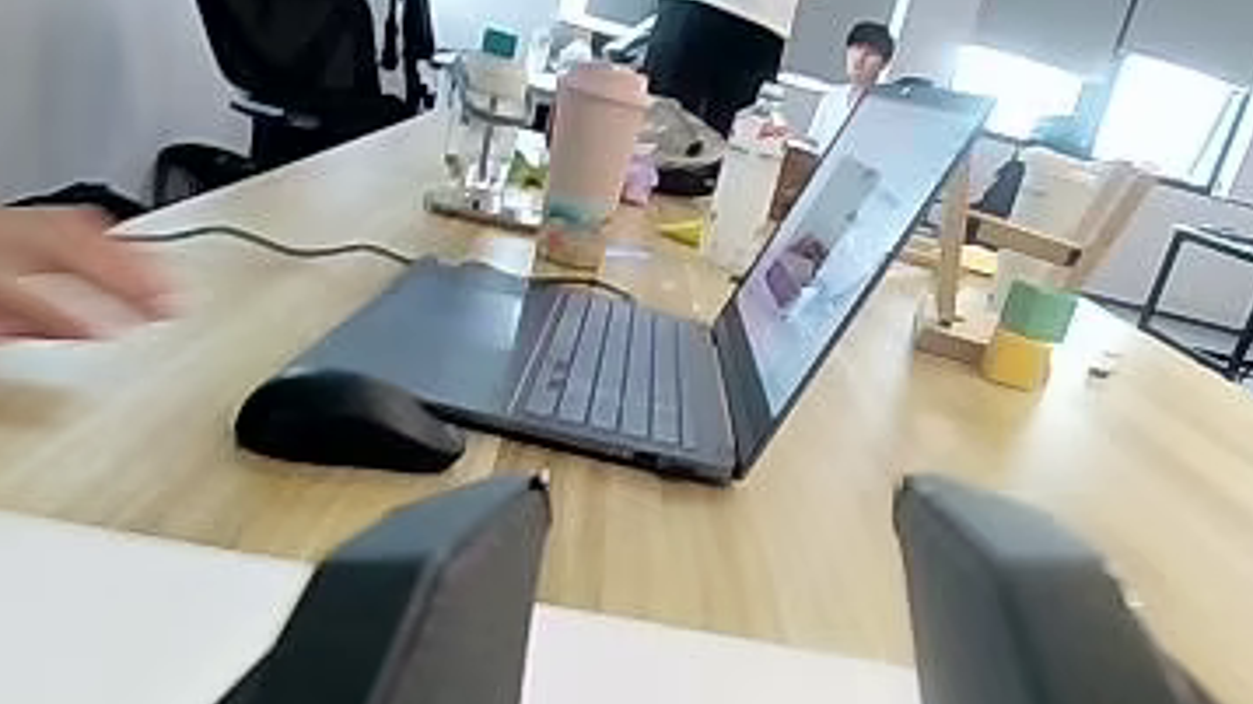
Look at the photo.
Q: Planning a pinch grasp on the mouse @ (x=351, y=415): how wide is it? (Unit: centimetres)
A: Around 4 centimetres.
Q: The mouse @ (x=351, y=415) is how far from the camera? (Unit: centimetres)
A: Around 44 centimetres.
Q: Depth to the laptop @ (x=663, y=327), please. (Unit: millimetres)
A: Around 754 millimetres.
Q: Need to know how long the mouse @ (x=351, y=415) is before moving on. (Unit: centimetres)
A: Around 9 centimetres.
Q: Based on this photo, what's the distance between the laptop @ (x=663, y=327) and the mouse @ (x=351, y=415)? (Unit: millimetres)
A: Around 341 millimetres.
